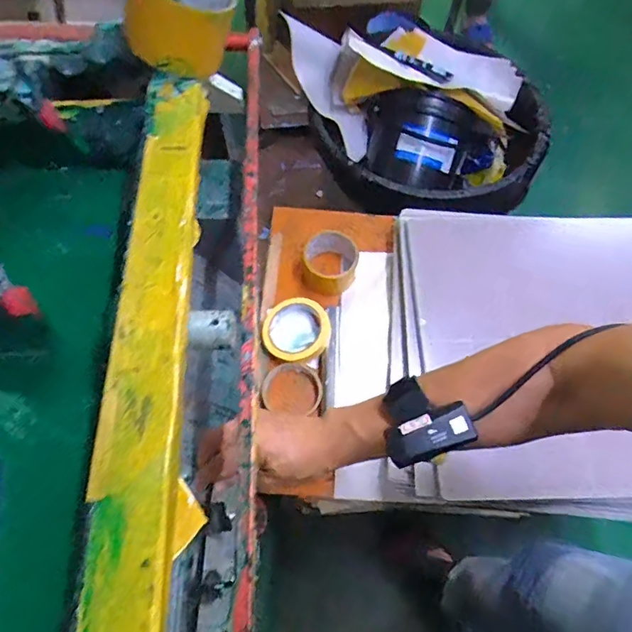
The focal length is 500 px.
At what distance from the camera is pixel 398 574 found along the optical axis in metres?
1.175

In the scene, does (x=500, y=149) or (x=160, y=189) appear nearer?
(x=160, y=189)

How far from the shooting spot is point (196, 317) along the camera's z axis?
42.5cm

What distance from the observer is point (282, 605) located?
118.6 cm

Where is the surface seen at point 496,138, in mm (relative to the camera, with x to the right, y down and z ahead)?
(398, -392, 1095)

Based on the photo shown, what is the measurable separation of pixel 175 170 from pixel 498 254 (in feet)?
2.051

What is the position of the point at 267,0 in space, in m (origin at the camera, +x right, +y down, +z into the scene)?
(-0.189, -1.225, 1.929)

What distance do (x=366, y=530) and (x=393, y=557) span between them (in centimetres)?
8.8

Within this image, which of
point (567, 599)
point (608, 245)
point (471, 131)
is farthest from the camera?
point (471, 131)

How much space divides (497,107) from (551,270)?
421 mm

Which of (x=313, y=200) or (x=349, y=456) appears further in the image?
(x=313, y=200)

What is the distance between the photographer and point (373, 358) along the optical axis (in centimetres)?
82.8

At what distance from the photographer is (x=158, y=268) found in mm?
337

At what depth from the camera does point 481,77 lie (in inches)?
46.67

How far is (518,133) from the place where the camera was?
1.075m

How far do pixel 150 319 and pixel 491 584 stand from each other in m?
0.774

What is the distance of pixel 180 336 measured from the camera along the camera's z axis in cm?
31.7

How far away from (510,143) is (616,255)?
0.420 m

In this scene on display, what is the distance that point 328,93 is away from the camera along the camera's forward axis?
1.068 meters

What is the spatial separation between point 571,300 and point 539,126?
402 mm

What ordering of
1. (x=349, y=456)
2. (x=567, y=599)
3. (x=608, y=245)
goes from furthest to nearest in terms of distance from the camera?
(x=608, y=245)
(x=567, y=599)
(x=349, y=456)

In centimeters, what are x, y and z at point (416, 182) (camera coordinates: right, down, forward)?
(20.9, -27.8, 103.4)
